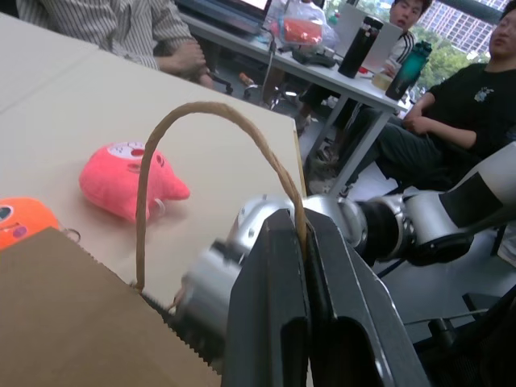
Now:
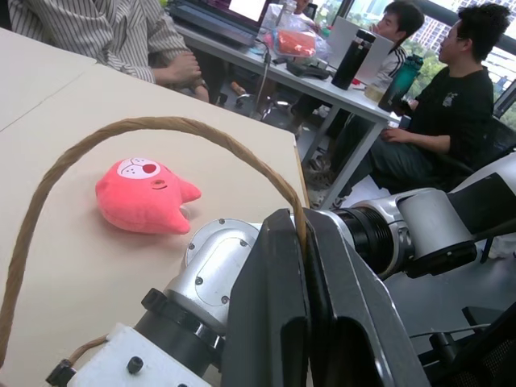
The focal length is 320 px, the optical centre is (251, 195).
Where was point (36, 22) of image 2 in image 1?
[42, 11]
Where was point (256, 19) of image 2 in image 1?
[262, 7]
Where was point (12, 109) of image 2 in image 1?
[11, 92]
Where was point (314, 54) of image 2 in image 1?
[320, 42]
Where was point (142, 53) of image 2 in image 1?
[147, 42]
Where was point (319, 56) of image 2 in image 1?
[326, 44]
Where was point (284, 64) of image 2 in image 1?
[289, 53]
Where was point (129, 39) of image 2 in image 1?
[133, 28]
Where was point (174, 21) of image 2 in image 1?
[179, 9]
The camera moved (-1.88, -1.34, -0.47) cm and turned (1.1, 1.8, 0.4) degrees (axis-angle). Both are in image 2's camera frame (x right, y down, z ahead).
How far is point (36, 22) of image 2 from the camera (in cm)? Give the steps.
Same point in image 1: (42, 11)
Lens distortion: small
Without the rotation = (42, 11) rotated by (-1.1, -1.8, -0.4) degrees = (28, 17)
Parallax in x = 28 - 36 = -8 px, too small to triangulate
Depth by eye: about 93.2 cm
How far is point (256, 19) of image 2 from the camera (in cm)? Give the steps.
Same point in image 1: (262, 7)
Lens distortion: small
Without the rotation = (262, 7) rotated by (-1.1, -1.8, -0.4) degrees = (251, 15)
Parallax in x = 251 - 256 = -5 px, too small to triangulate
Depth by eye: about 105.6 cm
